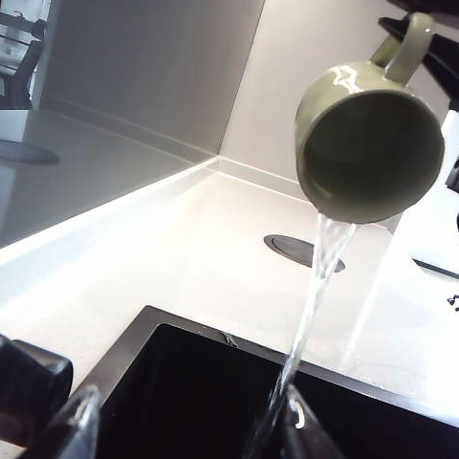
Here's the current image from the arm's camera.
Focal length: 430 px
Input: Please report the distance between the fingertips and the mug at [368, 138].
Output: Approx. 25.1 cm
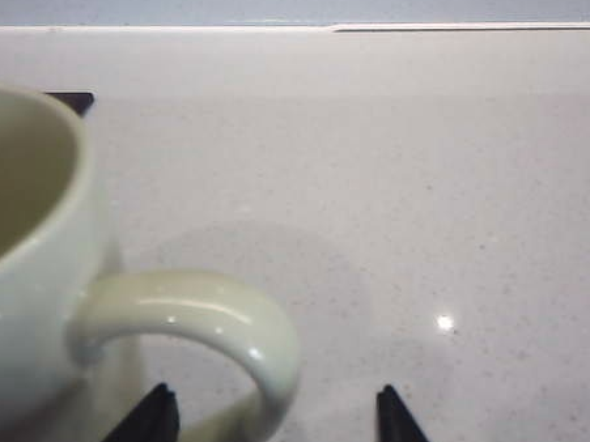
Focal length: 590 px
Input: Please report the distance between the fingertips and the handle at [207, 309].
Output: Approx. 2.0 cm
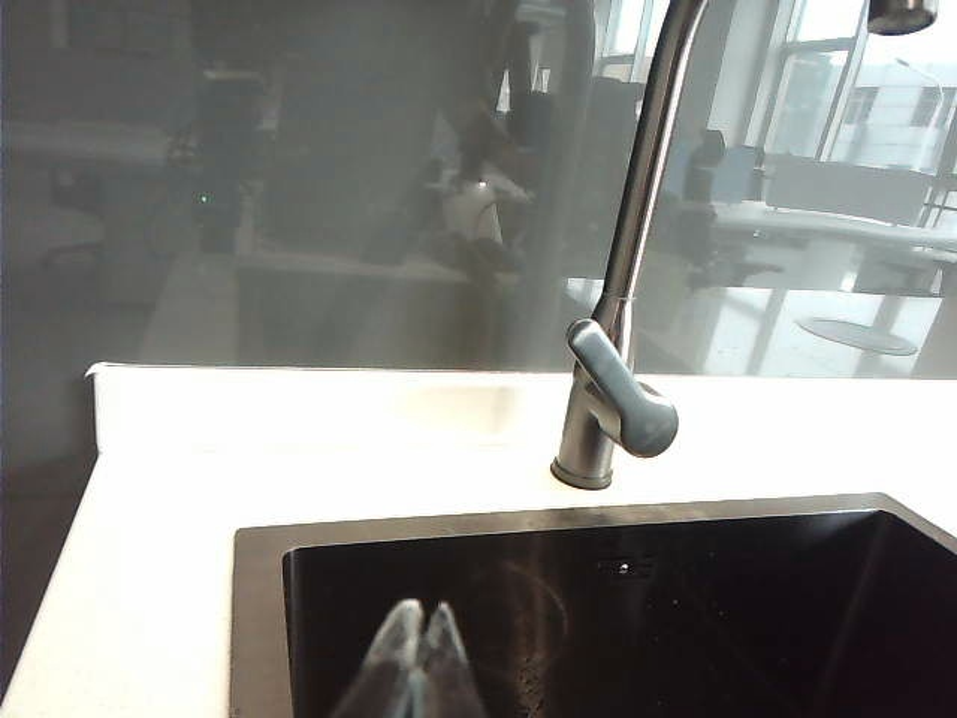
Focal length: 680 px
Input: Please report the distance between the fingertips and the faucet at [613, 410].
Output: Approx. 35.1 cm
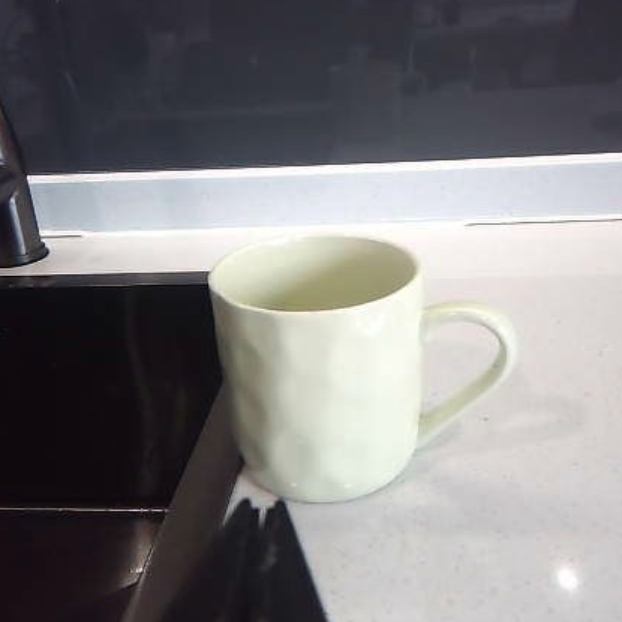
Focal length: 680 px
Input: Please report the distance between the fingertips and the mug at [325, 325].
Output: Approx. 14.7 cm
